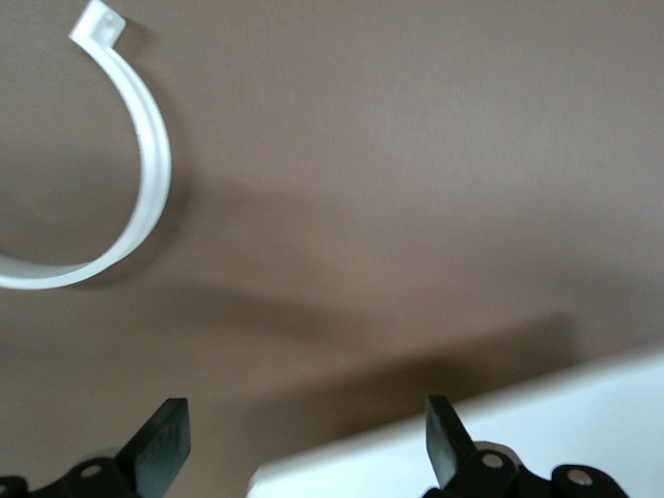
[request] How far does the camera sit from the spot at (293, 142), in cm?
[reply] 25.0 cm
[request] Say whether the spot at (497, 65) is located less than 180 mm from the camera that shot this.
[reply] nope
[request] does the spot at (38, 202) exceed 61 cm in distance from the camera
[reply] nope
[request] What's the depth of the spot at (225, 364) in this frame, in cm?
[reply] 28.1 cm
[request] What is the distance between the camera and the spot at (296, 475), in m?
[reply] 0.219 m
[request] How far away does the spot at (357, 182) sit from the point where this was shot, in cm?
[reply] 25.7 cm
